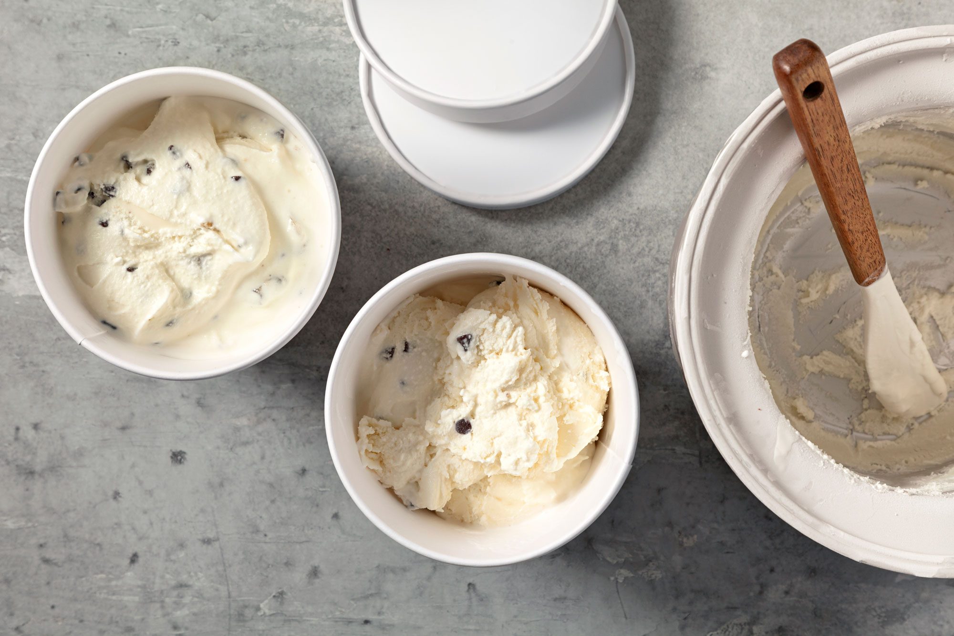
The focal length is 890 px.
The straight-line distance between the wooden-handled spatula @ <857, 234> and the white paper ice cream cup @ <46, 219> is 10.5 in.
In this image, the depth of the white cup rim @ <330, 229> is roughly 11.8 in.
The photo places the wooden-handled spatula @ <857, 234> at a depth of 10.9 in.
Taking depth into account, pixel <559, 371> and the second white ice cream cup @ <456, 534> are 2.6 in apart.
From the viewpoint of this photo, the white paper ice cream cup @ <46, 219> is 11.8 in away.
Comparing pixel <559, 371> with pixel <9, 493>, the nearer to the camera is pixel <559, 371>.
The second white ice cream cup @ <456, 534> is at a depth of 11.9 in.
Relative to the camera, the white plastic lid @ <514, 142> sits at a depth of 12.7 in.
